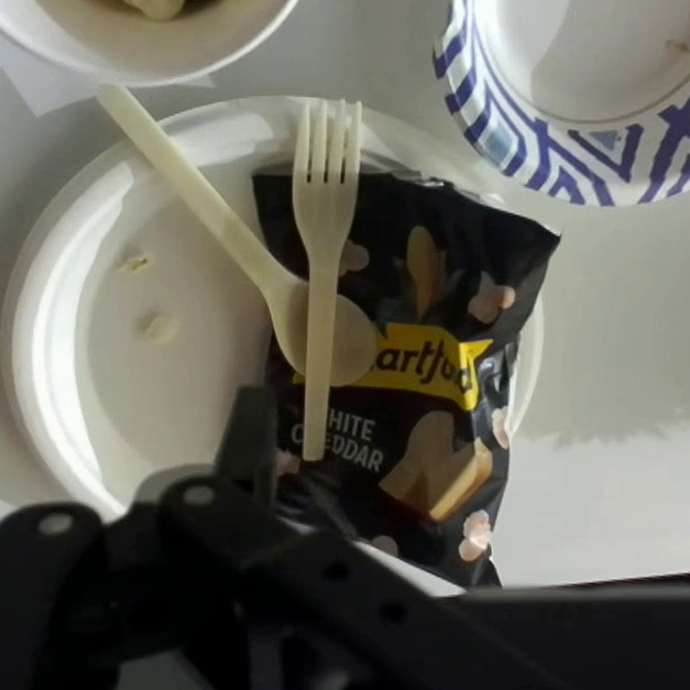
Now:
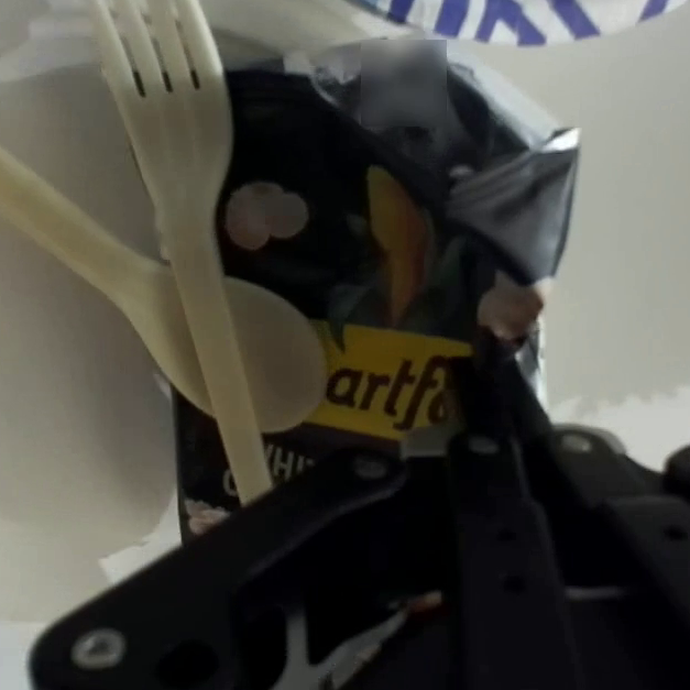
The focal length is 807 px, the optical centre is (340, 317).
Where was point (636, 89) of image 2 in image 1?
[626, 237]
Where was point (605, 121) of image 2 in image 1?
[605, 253]
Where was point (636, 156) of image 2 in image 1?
[620, 278]
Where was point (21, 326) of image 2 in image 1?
[206, 333]
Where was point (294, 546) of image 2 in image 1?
on the gripper
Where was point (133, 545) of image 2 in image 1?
hidden
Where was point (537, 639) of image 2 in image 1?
on the gripper
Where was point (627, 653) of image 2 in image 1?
on the gripper
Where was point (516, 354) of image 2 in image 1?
moved
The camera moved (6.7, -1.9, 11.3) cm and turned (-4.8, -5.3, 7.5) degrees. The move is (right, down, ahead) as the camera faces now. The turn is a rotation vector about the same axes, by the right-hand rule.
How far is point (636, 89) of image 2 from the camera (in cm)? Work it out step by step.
In image 1: (626, 237)
Lens distortion: small
Corrected for the turn = (626, 237) rotated by (4.8, 5.3, -7.5) degrees = (699, 120)
Parallax in x = 699 - 636 = 63 px
Pixels from centre = 699 - 340 = 359 px
Depth = (focal length * move right - pixels from centre * move ahead) / parallax = (807 * 6.7 - 359 * 11.3) / 63 = (5406.9 - 4056.7) / 63 = 1350.2 / 63 = 21.4 cm
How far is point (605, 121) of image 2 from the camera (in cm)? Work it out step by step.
In image 1: (605, 253)
Lens distortion: small
Corrected for the turn = (605, 253) rotated by (4.8, 5.3, -7.5) degrees = (678, 140)
Parallax in x = 678 - 605 = 73 px
Pixels from centre = 678 - 340 = 338 px
Depth = (focal length * move right - pixels from centre * move ahead) / parallax = (807 * 6.7 - 338 * 11.3) / 73 = (5406.9 - 3819.4) / 73 = 1587.5 / 73 = 21.7 cm
